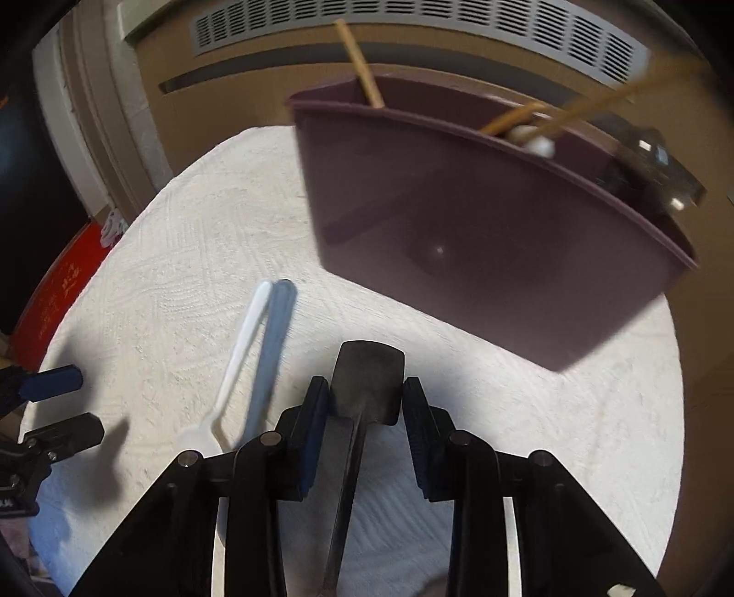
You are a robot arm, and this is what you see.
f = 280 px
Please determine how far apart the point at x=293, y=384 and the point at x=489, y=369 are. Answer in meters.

0.102 m.

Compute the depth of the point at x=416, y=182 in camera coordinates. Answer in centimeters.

9.4 cm.

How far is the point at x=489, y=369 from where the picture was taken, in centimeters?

13.8 cm.

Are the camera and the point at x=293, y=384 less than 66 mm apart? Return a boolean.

False

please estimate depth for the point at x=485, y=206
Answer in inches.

3.4 in.

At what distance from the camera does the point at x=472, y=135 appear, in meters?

0.069 m.

